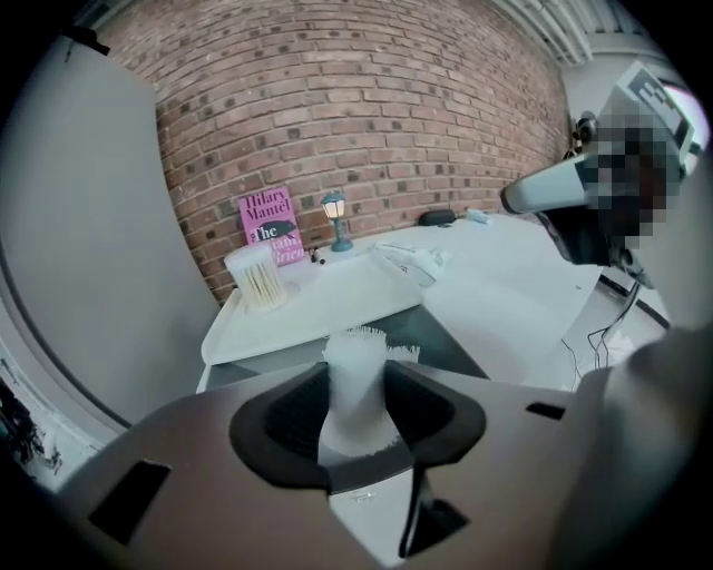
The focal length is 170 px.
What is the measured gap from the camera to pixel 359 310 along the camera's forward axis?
0.174 metres

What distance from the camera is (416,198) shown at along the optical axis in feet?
2.056

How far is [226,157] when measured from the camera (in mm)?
380

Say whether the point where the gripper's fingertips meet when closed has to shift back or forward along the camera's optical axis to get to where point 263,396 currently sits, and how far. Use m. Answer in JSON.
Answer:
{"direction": "back", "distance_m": 0.052}

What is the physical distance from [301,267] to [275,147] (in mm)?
400

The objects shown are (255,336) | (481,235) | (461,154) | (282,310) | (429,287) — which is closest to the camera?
(255,336)

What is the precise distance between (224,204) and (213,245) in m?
0.154

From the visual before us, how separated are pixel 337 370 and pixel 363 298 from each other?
0.318ft

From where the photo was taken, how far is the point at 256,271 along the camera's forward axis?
173 mm

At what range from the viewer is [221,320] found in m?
0.176

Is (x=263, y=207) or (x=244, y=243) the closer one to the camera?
(x=263, y=207)

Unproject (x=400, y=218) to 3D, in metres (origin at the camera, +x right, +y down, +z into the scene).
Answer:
(0.184, -0.262, 0.650)

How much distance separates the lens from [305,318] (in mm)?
175

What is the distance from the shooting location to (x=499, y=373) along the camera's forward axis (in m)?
0.151

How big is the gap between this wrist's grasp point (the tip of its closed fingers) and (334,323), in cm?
6.1

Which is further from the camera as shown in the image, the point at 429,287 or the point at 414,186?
the point at 414,186

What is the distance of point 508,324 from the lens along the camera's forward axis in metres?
0.200

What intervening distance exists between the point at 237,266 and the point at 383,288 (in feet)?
0.549

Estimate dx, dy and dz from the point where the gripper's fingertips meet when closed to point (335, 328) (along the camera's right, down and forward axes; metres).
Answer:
(-0.027, -0.009, 0.045)

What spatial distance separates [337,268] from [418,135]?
65.8cm

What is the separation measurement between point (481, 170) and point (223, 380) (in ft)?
3.751

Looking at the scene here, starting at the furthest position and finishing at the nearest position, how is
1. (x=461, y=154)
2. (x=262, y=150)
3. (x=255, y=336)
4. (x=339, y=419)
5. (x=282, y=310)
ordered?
(x=461, y=154) > (x=262, y=150) > (x=282, y=310) > (x=255, y=336) > (x=339, y=419)

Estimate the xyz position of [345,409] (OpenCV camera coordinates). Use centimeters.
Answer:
(-0.7, 8.6, 9.8)

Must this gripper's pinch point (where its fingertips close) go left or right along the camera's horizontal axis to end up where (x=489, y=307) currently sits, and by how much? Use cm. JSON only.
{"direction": "right", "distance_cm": 21.4}

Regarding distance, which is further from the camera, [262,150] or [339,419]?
[262,150]

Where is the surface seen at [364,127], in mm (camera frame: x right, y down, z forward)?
(32, -532, 454)

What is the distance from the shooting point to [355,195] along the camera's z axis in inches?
22.15
